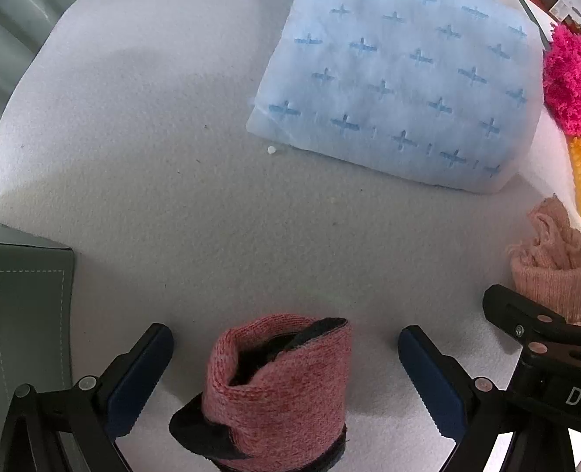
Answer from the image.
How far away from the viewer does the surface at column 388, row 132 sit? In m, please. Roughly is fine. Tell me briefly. The range from the camera to the surface at column 388, row 132 is 0.11 m.
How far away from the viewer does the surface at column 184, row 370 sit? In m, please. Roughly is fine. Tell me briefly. The range from the camera to the surface at column 184, row 370 is 0.11 m.
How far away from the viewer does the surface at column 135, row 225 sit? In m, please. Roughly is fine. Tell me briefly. The range from the camera to the surface at column 135, row 225 is 0.12 m.
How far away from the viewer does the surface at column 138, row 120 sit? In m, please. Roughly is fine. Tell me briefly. The range from the camera to the surface at column 138, row 120 is 0.12 m.
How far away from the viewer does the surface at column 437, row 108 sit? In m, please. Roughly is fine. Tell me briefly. The range from the camera to the surface at column 437, row 108 is 0.10 m.
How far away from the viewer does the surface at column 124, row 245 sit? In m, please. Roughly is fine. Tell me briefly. The range from the camera to the surface at column 124, row 245 is 0.12 m.
